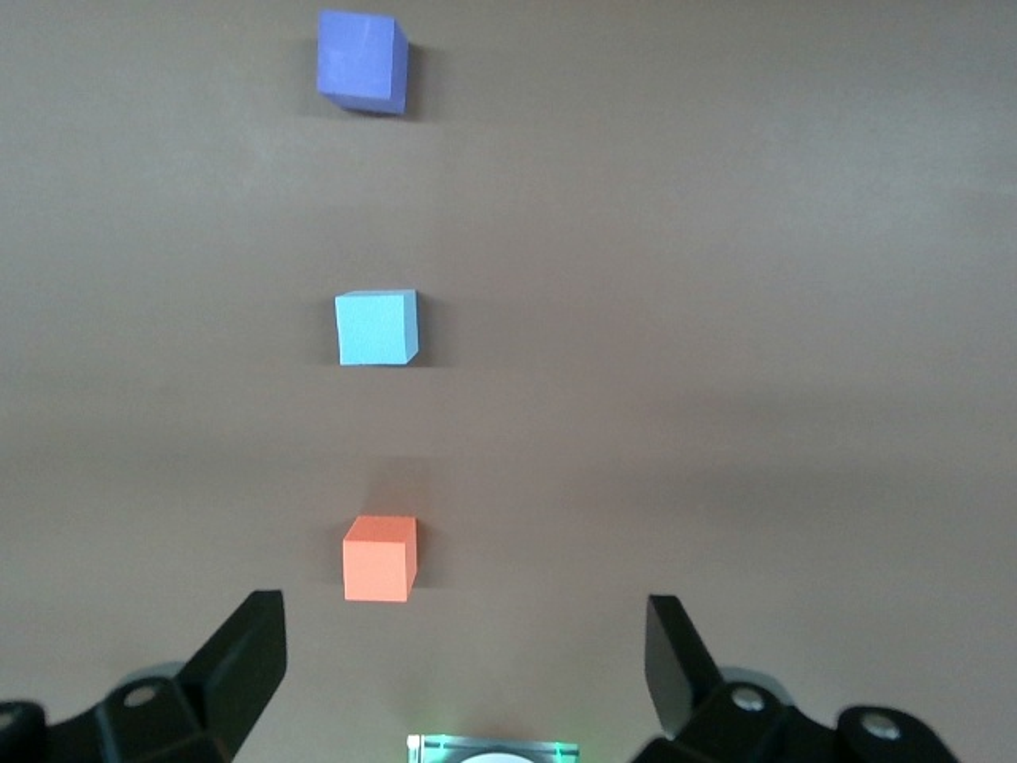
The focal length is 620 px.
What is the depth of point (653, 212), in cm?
56.6
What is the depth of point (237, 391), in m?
0.61
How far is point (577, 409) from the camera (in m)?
0.61
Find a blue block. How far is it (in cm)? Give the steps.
Position in the image: (361, 46)
Edge pixels: (318, 59), (407, 65)
Size in the image = sqrt((407 - 318)**2 + (65 - 59)**2) = 89 px
True size ~ 7.2 cm
Distance = focal length * true size / size in the image = 620 * 7.2 / 89 = 50.2 cm
